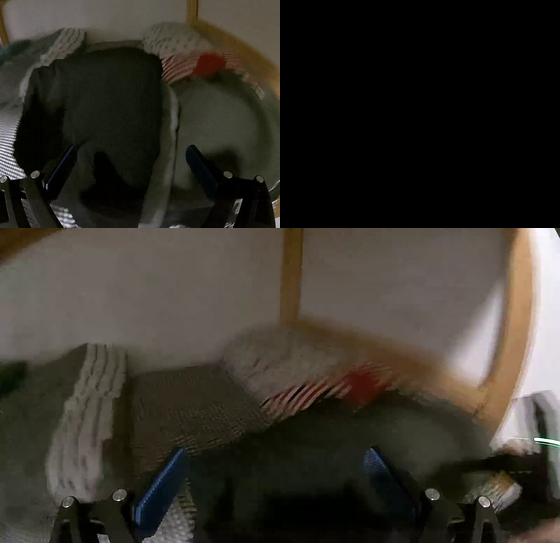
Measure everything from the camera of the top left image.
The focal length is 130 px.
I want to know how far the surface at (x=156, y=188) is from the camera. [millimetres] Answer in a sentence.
The estimated depth of the surface at (x=156, y=188) from the camera is 186 millimetres.
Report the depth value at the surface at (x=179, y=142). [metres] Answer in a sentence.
Seen from the camera, the surface at (x=179, y=142) lies at a depth of 0.245 metres.
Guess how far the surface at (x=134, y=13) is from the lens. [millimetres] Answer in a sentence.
Seen from the camera, the surface at (x=134, y=13) lies at a depth of 780 millimetres.
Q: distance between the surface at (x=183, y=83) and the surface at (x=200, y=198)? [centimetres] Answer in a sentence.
The actual distance between the surface at (x=183, y=83) and the surface at (x=200, y=198) is close to 28.1 centimetres.
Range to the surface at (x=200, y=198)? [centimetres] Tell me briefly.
The surface at (x=200, y=198) is at a depth of 17.3 centimetres.
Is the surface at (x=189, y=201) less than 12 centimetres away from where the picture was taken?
No
